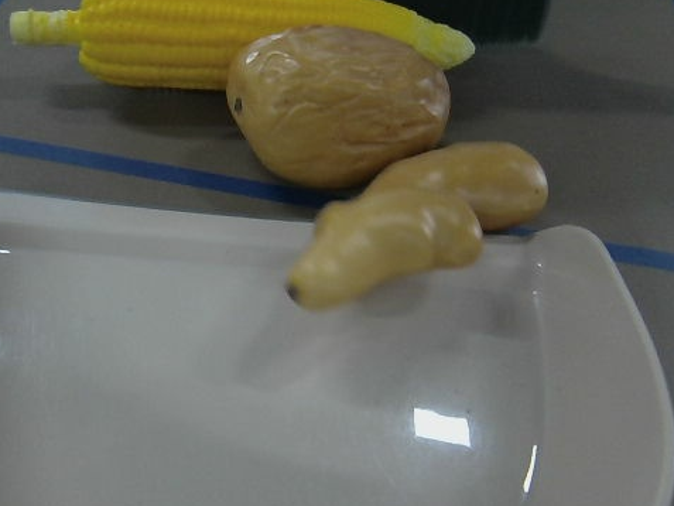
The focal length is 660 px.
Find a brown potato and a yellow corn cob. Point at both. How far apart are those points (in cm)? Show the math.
Brown potato: at (331, 103), depth ≈ 25.5 cm
Yellow corn cob: at (146, 28), depth ≈ 27.7 cm
Difference across the image ≈ 8.4 cm
Depth difference = 27.7 − 25.5 = 2.2 cm
Distance = √(difference across the image² + depth difference²) = √(8.4² + 2.2²) = 8.7 cm
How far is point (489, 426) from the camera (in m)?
0.219
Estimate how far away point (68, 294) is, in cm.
23.7
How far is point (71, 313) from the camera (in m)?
0.232
